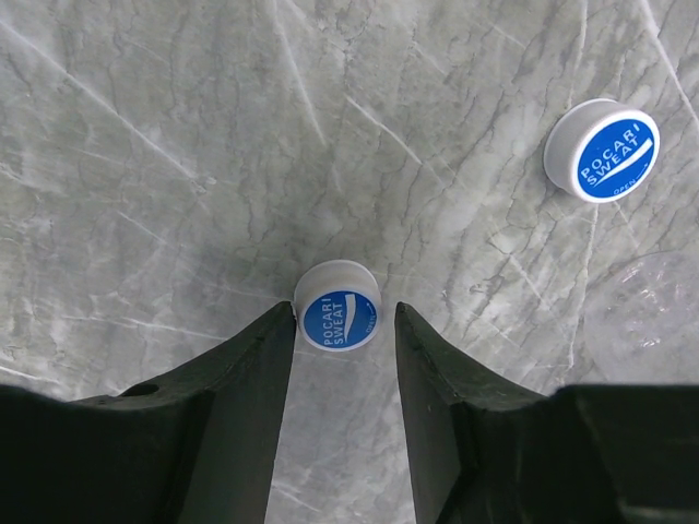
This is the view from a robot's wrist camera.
* **approach-axis distance from the gripper tips to the cap at <601, 152>:** 25 mm.
* **the cap at <601, 152> left/right of gripper:** Right.
